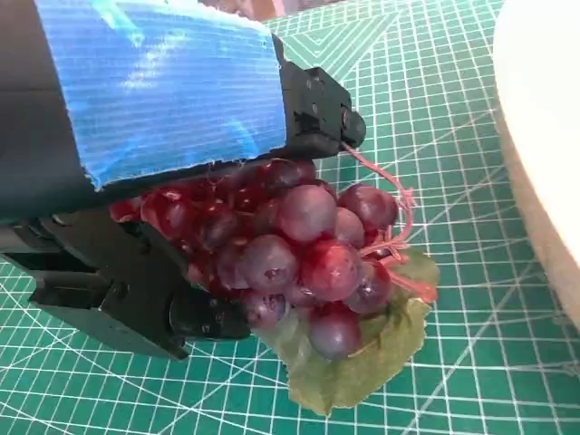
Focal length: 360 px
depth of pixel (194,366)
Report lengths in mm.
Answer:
In camera coordinates, pixel (194,366) has a depth of 141 millimetres.
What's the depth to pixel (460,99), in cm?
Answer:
The estimated depth of pixel (460,99) from the camera is 19 centimetres.
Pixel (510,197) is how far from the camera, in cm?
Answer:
Looking through the camera, pixel (510,197) is about 15 centimetres away.
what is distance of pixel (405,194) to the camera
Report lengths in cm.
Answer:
Along the camera's viewing axis, pixel (405,194) is 16 centimetres out.
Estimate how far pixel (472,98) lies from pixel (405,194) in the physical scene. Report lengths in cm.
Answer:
Between pixel (405,194) and pixel (472,98), the distance is 8 centimetres.
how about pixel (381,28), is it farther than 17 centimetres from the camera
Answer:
Yes
